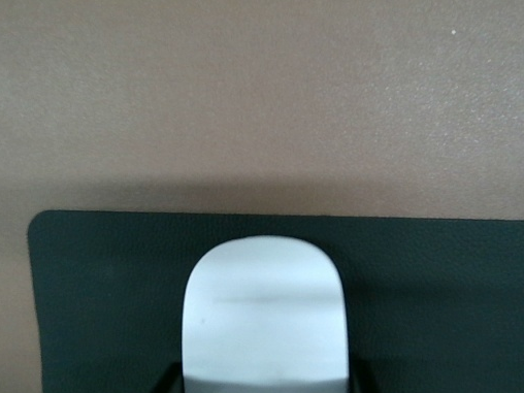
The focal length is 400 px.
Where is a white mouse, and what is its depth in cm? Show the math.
Position in the image: (264, 336)
Edges: (182, 353), (348, 353)
Apparent span = 348 − 182 = 166 px
Physical span ≈ 5.8 cm
Depth = focal length × physical span ÷ apparent span = 400 × 5.8 ÷ 166 = 14.0 cm
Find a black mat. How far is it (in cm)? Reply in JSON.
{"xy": [479, 295], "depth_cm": 15.0}
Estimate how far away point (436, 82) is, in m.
0.137
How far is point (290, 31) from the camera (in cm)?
13.8
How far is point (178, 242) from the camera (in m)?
0.154
